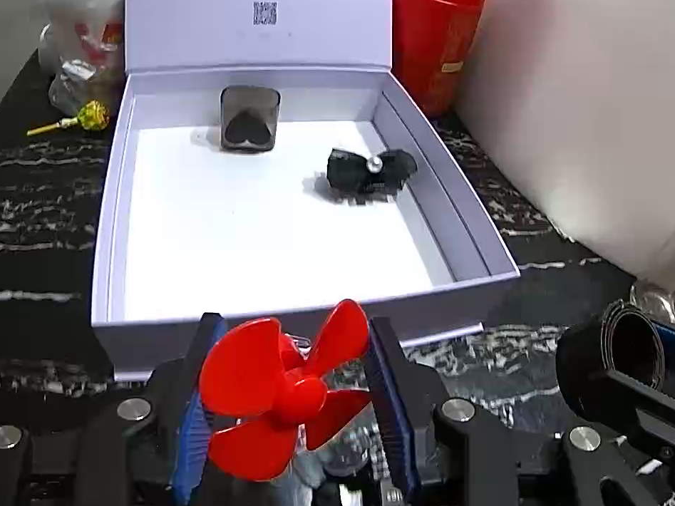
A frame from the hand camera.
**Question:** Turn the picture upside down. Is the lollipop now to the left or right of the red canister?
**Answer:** right

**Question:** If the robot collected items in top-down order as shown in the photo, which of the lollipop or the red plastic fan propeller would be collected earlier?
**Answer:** the lollipop

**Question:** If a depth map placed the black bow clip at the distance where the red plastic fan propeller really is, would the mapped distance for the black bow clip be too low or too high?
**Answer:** too low

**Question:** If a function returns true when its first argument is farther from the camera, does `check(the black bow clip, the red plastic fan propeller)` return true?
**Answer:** yes

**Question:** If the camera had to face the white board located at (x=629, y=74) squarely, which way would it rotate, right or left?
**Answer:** right

